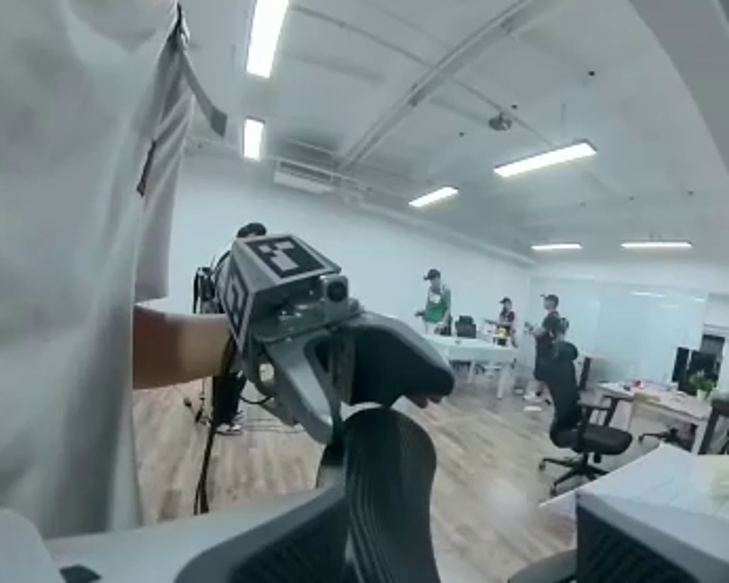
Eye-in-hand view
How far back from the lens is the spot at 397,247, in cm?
I'd estimate 582.9 cm.
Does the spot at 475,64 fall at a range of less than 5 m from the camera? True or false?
true
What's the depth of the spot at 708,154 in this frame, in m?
Looks like 2.222 m.
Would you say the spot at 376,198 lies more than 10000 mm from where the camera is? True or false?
false
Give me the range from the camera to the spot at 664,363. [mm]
Roughly 3781 mm.
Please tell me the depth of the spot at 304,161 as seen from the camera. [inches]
It's about 200.3 in away.
